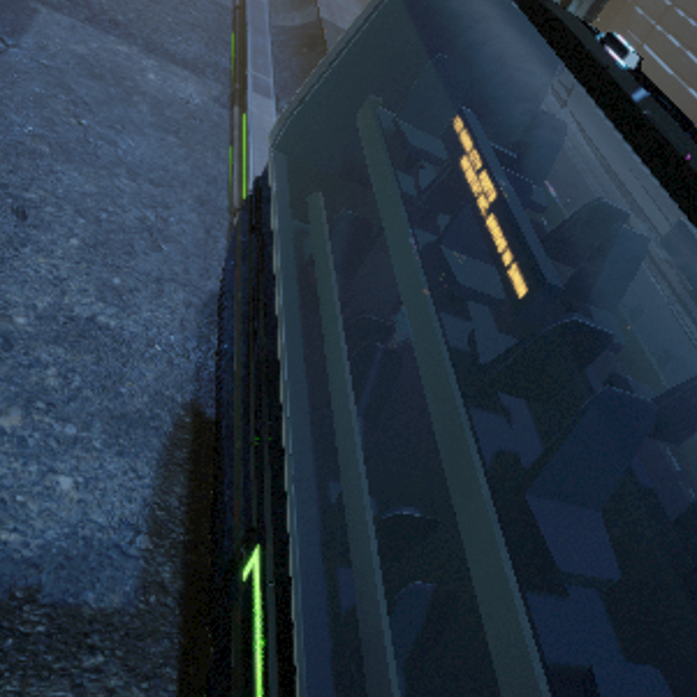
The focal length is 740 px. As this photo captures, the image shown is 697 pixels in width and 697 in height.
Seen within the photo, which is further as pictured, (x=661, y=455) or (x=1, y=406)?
(x=661, y=455)

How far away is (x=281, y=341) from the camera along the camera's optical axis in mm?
6048

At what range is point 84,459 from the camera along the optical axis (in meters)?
8.42

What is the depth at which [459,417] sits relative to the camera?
396 cm

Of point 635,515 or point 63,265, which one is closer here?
point 635,515

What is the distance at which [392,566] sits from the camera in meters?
5.96

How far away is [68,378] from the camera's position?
29.7ft

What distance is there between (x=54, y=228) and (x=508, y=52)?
6725mm

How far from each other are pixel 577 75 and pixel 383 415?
3560 millimetres

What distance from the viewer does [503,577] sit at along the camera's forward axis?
332 centimetres

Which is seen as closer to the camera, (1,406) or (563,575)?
(563,575)

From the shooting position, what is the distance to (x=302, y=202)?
8.87 m

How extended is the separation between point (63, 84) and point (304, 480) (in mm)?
11066

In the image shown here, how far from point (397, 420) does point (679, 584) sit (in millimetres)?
3295

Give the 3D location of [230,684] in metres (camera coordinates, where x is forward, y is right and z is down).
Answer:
(5.23, -0.75, 2.20)

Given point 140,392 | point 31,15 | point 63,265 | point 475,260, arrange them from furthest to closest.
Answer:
point 31,15 > point 63,265 > point 140,392 > point 475,260

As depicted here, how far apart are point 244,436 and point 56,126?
8.46 meters

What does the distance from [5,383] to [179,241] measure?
13.1 ft

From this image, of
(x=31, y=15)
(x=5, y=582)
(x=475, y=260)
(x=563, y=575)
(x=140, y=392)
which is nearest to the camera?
(x=563, y=575)

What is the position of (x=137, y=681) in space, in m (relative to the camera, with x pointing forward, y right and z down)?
(7.13, -1.84, 2.94)

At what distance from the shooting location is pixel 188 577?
8.04 m

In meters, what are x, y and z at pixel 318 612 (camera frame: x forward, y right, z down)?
(4.46, -0.15, 1.50)

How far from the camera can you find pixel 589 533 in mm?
3748
